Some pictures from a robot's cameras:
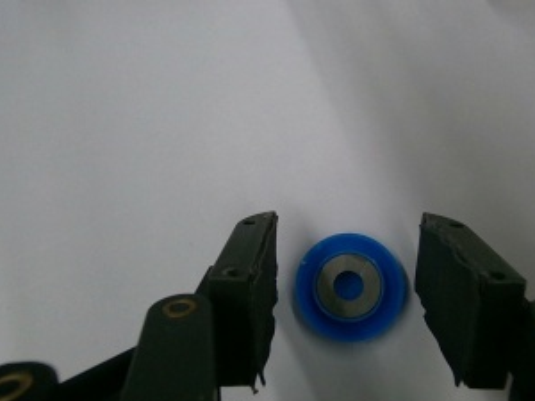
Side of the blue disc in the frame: right.
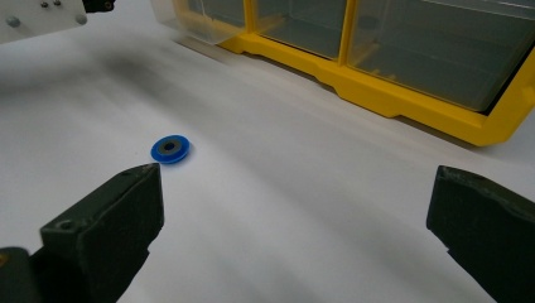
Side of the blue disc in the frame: left.
